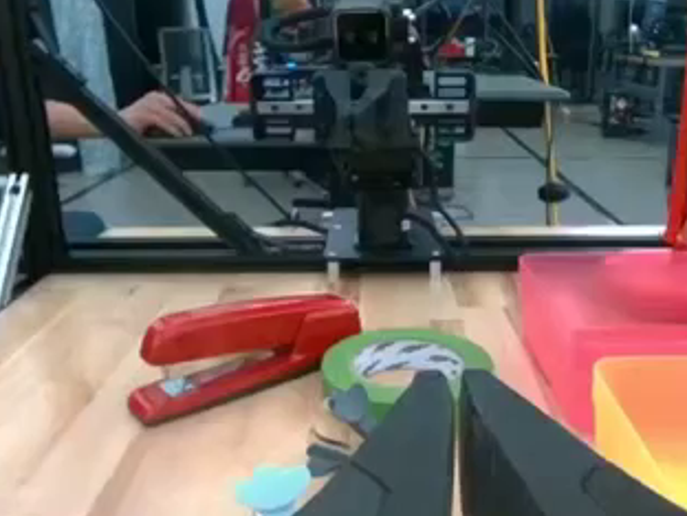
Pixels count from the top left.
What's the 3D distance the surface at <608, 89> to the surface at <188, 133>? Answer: 543.8 cm
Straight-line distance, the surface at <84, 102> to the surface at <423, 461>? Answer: 72.5 cm
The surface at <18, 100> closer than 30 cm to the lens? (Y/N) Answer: N
